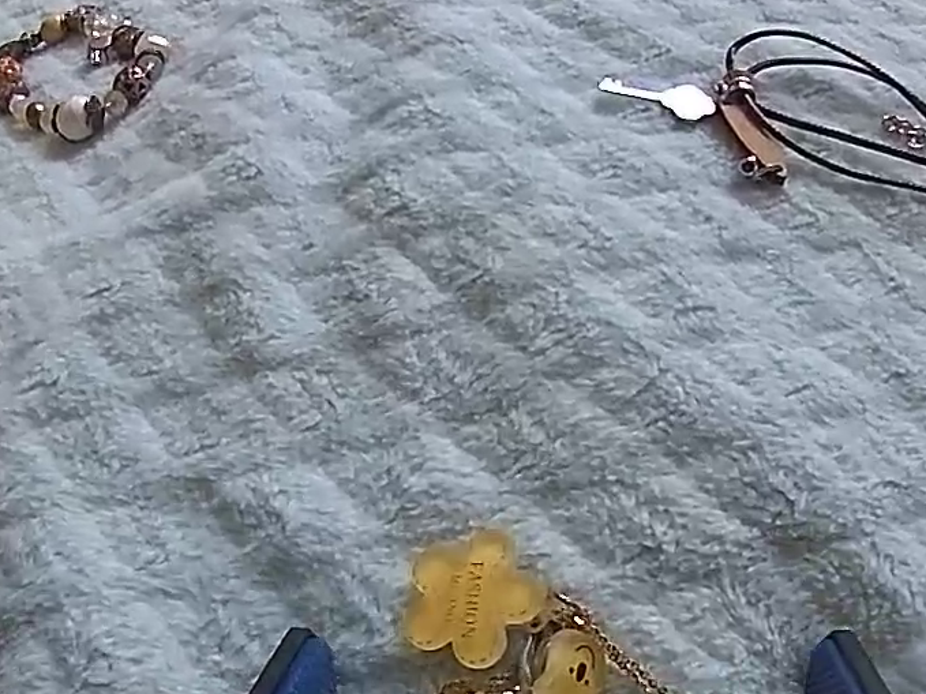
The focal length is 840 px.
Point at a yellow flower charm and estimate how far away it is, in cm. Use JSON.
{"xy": [469, 592], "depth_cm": 11.8}
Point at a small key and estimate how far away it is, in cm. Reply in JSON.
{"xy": [682, 100], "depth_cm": 17.0}
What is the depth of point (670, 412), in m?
0.13
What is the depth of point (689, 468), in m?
0.13
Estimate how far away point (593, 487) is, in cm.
12.6
